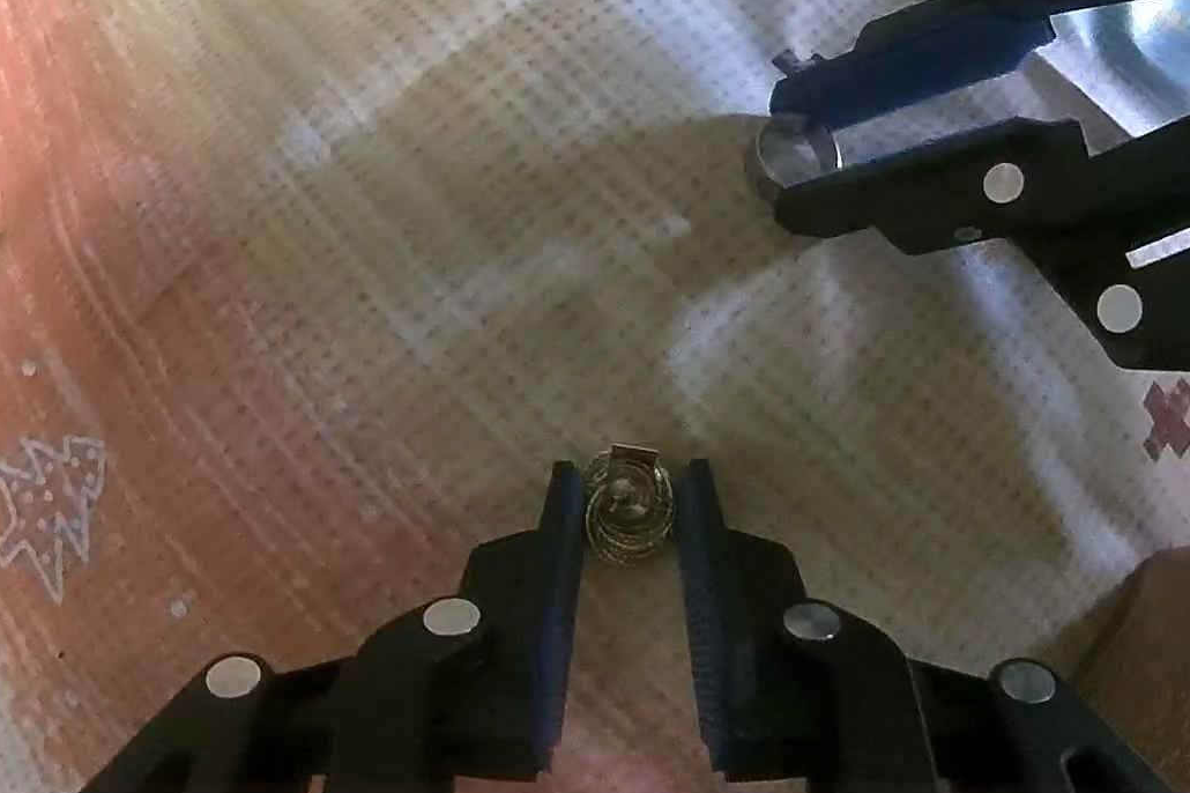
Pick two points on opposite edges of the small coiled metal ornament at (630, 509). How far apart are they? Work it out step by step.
True span ≈ 2.0 cm
Opposite edges: (630, 446), (630, 562)
Apparent span = 562 - 446 = 116 px
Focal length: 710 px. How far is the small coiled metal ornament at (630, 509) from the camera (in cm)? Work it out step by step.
Distance = focal length * true span / apparent span = 710 * 2.0 / 116 = 12.2 cm
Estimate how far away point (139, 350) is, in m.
0.120
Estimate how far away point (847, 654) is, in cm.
7.1
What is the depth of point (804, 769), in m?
0.065
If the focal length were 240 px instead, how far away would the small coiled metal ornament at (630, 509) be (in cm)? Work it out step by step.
Distance = focal length * true span / apparent span = 240 * 2.0 / 116 = 4.1 cm
